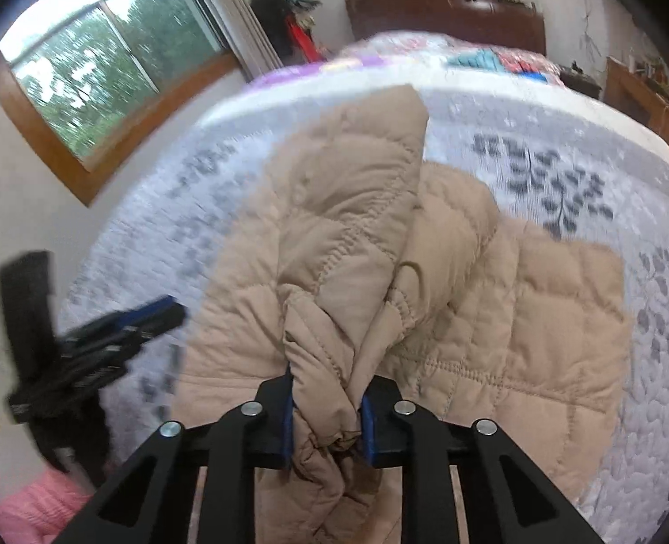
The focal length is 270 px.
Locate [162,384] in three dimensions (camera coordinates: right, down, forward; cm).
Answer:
(-19.2, 12.3, 23.7)

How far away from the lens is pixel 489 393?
13.0 cm

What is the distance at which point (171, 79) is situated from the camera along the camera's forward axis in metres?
1.17

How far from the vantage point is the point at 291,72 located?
0.98m

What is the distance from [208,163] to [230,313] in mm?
457

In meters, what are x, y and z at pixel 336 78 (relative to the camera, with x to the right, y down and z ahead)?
(0.007, -0.505, 0.573)

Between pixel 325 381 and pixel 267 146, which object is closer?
pixel 325 381

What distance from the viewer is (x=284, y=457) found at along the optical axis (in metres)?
0.06

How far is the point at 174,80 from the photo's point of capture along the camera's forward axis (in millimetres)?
1189

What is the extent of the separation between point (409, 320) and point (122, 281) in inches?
18.91

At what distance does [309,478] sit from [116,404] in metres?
0.35

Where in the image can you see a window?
(106,74)

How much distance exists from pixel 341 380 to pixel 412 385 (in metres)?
0.08

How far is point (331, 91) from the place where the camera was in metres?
0.51

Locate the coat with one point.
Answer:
(327, 322)

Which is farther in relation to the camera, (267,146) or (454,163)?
(267,146)

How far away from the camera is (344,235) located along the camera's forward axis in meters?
0.12

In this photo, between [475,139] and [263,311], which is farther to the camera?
[475,139]

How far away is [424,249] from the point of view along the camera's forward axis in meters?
0.12
